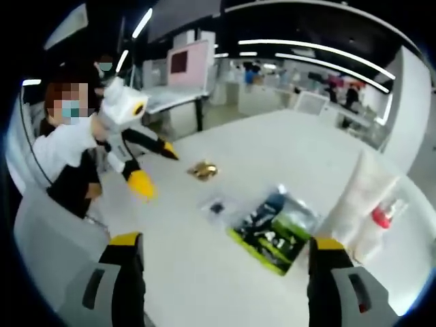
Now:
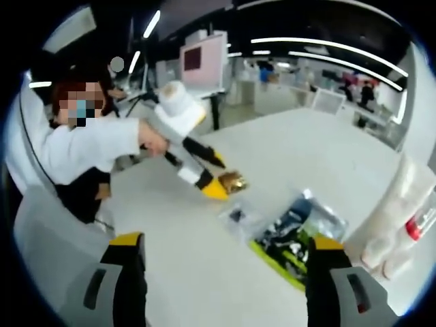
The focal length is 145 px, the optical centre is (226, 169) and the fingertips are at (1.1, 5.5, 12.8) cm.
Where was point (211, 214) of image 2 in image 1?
[193, 206]
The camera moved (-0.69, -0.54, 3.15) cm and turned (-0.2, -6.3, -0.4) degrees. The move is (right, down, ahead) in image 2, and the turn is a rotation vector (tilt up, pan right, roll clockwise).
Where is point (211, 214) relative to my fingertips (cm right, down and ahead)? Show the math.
Match in image 1: (193, 206)
Lens distortion: small
Without the rotation = (193, 206) rotated by (0.2, 6.3, 0.4) degrees = (209, 205)
Shift in y = 205 − 214 = -9 px, too small to triangulate
Depth ≈ 23.7 cm
Right of the camera ≈ -2.6 cm
Down from the camera ≈ 7.5 cm
Offset = (right, down, depth) − fingertips = (-2.6, 7.5, 23.7) − (1.1, 5.5, 12.8) = (-3.7, 2.0, 10.9) cm
Between the fingers? no
